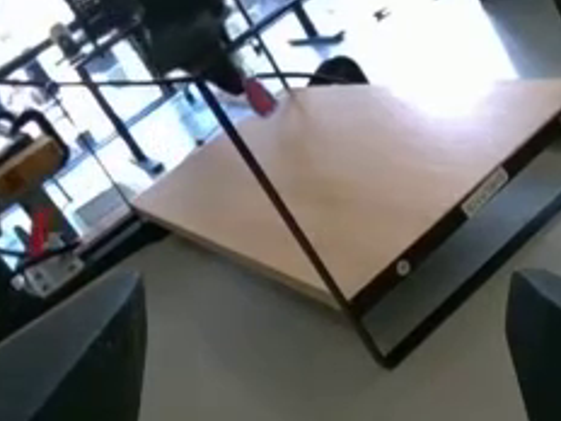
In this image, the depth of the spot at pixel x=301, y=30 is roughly 300.3 centimeters.
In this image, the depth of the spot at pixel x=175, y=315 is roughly 53.8 centimeters.
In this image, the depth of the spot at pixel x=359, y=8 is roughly 304.9 centimeters.
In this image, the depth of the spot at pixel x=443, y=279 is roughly 40.2 centimeters.
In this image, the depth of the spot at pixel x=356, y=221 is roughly 41.1 centimeters.
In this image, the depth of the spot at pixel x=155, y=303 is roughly 57.5 centimeters.
